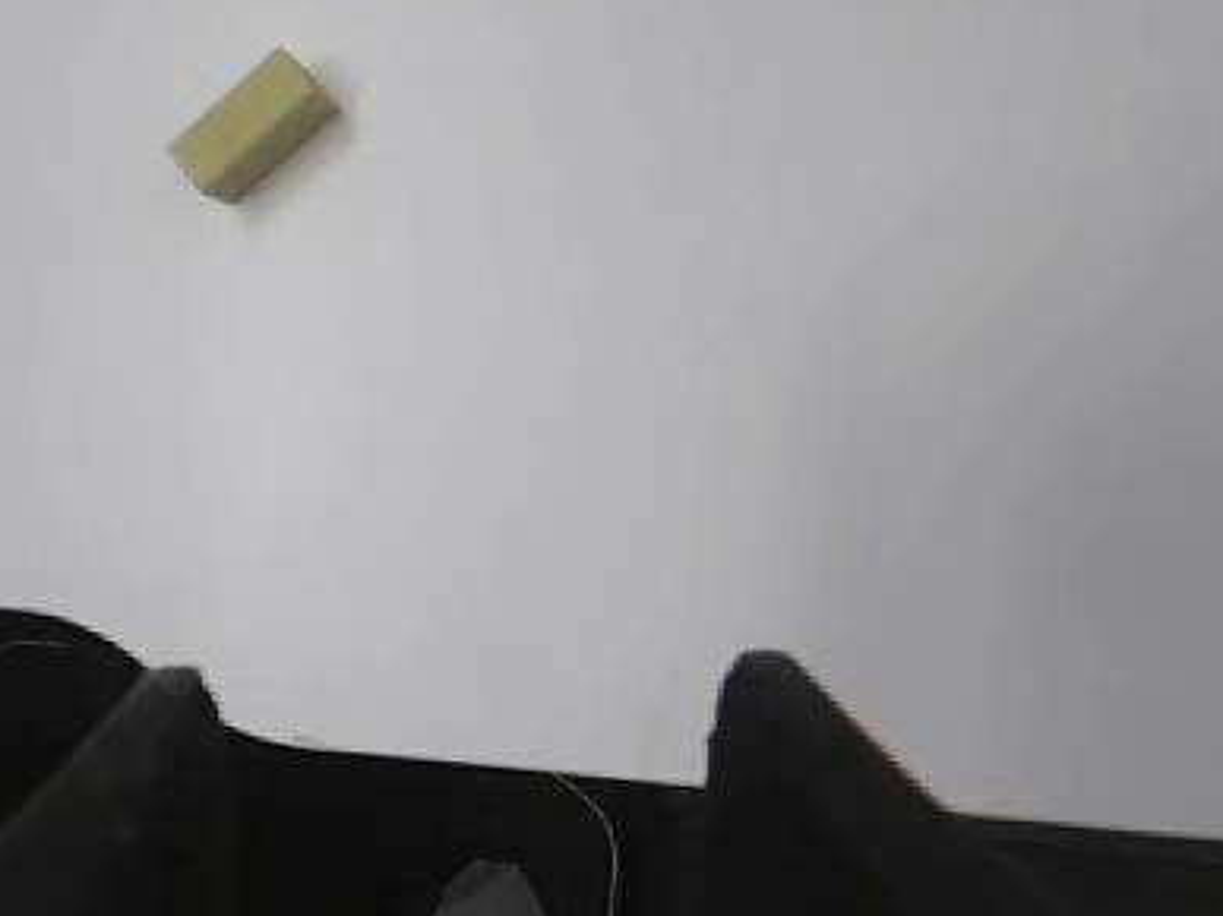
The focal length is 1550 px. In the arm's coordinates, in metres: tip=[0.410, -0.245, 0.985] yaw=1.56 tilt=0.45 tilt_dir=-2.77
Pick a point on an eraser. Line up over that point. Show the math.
Eraser: at (251, 121)
Where the gripper would land: (622, 568)
Gap right in the picture ≈ -0.070 m
Gap up in the picture ≈ 0.089 m
Picture right, in the arm's axes = (cos(yaw), sin(yaw)) = (cos(1.56), sin(1.56)) = (0.011, 1.000)
Picture up, in the arm's axes = (-sin(yaw), cos(yaw)) = (-1.000, 0.011)
Move = gap right × picture right + gap up × picture up = -0.070 × (0.011, 1.000) + 0.089 × (-1.000, 0.011) = (-0.090, -0.069) m
Goal = tip + move = (0.410, -0.245) + (-0.090, -0.069) = (0.320, -0.314) m
Distance to move = √((-0.090)² + (-0.069)²) = 0.113 m
Already lined up (within 0.02 m)? 0.113 ≥ 0.02, so no
